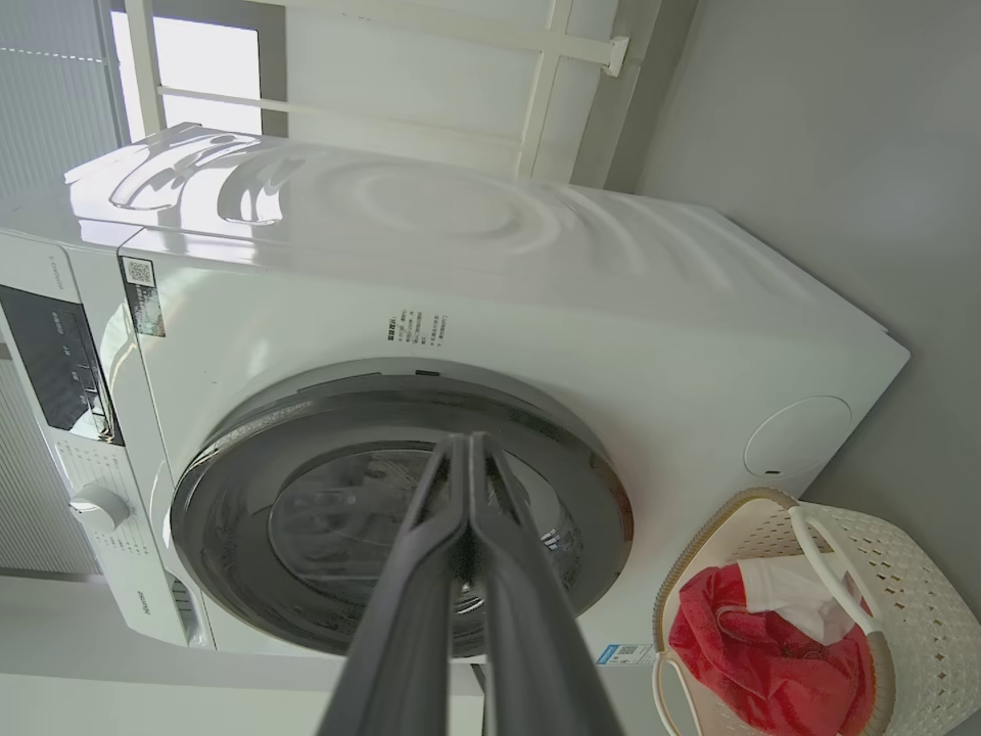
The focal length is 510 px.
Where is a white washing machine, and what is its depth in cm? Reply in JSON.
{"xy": [286, 305], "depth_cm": 40.6}
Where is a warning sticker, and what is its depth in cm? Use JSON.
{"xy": [618, 655], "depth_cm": 74.5}
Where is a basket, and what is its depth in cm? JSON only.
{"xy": [931, 650], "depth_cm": 32.9}
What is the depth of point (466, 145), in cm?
123.0
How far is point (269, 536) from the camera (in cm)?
55.4
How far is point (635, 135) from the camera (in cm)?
107.7
